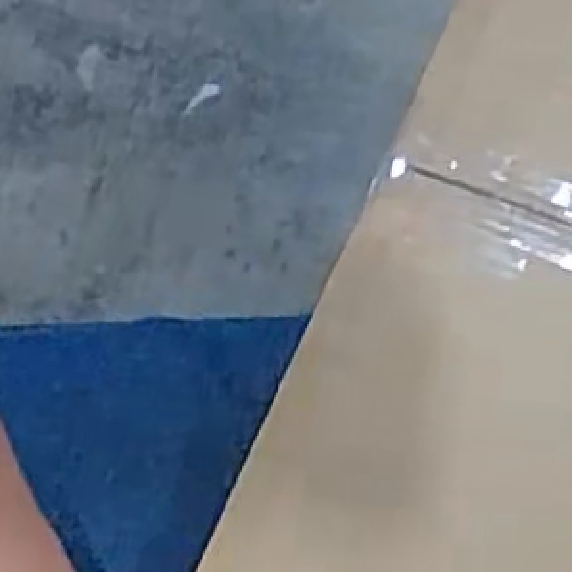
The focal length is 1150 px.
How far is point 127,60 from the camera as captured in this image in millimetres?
1506

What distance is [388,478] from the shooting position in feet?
1.665

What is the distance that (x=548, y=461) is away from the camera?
0.508 m

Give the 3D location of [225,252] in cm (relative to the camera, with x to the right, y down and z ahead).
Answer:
(-7.2, -4.1, 140.3)

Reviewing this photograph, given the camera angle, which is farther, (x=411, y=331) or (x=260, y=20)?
(x=260, y=20)

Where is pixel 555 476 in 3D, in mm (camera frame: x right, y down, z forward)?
(120, 85, 507)

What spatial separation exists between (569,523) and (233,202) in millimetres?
956

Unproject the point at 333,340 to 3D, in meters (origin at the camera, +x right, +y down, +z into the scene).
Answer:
(0.022, 0.025, 0.527)

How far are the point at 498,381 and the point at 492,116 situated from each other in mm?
144

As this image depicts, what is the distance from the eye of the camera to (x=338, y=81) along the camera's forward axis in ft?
4.816

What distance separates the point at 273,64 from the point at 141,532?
105.0cm

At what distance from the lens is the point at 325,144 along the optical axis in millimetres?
1429

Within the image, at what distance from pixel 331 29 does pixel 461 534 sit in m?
1.106

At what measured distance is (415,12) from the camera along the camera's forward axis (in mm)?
1522

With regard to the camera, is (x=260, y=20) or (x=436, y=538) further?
(x=260, y=20)

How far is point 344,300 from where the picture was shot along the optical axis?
0.537m

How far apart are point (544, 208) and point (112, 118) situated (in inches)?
39.31

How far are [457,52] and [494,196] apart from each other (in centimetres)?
8.4

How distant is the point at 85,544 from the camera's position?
50.7cm

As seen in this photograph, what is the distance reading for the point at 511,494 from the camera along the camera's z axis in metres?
0.505
